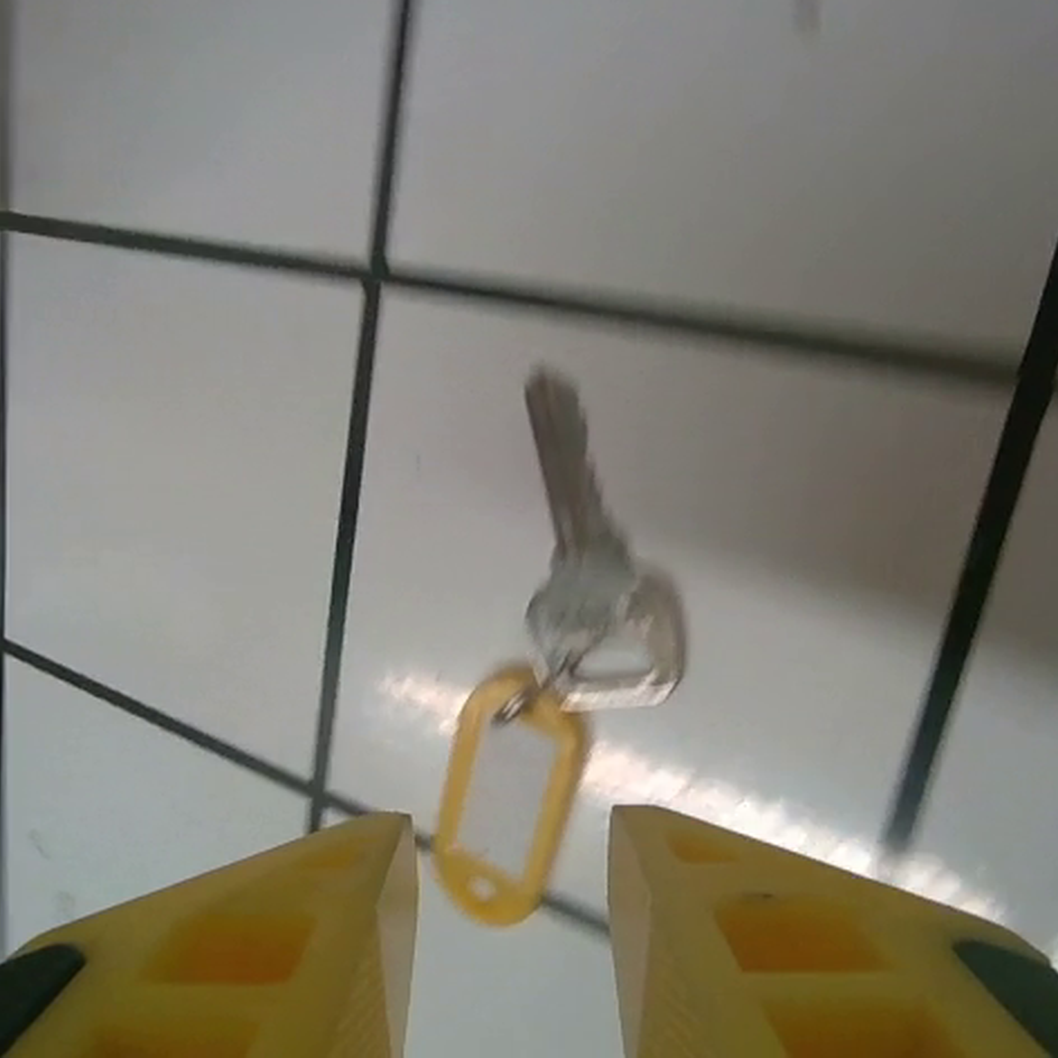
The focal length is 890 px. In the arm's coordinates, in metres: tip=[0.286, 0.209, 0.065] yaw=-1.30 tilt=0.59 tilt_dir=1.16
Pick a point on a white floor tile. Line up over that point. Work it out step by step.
White floor tile: at (160, 431)
Spot straight below the gripper: (664, 715)
Gap right in the picture ≈ -0.104 m
Gap up in the picture ≈ 0.047 m
Picture right, in the arm's axes = (cos(yaw), sin(yaw)) = (cos(-1.30), sin(-1.30)) = (0.267, -0.964)
Picture up, in the arm's axes = (-sin(yaw), cos(yaw)) = (0.964, 0.267)
Move = gap right · picture right + gap up · picture up = -0.104 · (0.267, -0.964) + 0.047 · (0.964, 0.267) = (0.018, 0.113) m
Goal = tip + move = (0.286, 0.209) + (0.018, 0.113) = (0.304, 0.322) m
Distance to move = √(0.018² + 0.113²) = 0.114 m
Lined up before the move (within 0.02 m)? 0.114 ≥ 0.02, so no
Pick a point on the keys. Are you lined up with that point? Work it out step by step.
Keys: at (581, 595)
Spot straight below the gripper: (664, 715)
Gap right in the picture ≈ -0.014 m
Gap up in the picture ≈ 0.018 m
Picture right, in the arm's axes = (cos(yaw), sin(yaw)) = (cos(-1.30), sin(-1.30)) = (0.267, -0.964)
Picture up, in the arm's axes = (-sin(yaw), cos(yaw)) = (0.964, 0.267)
Move = gap right · picture right + gap up · picture up = -0.014 · (0.267, -0.964) + 0.018 · (0.964, 0.267) = (0.014, 0.018) m
Goal = tip + move = (0.286, 0.209) + (0.014, 0.018) = (0.300, 0.227) m
Distance to move = √(0.014² + 0.018²) = 0.023 m
Lined up (within 0.02 m)? 0.023 ≥ 0.02, so no
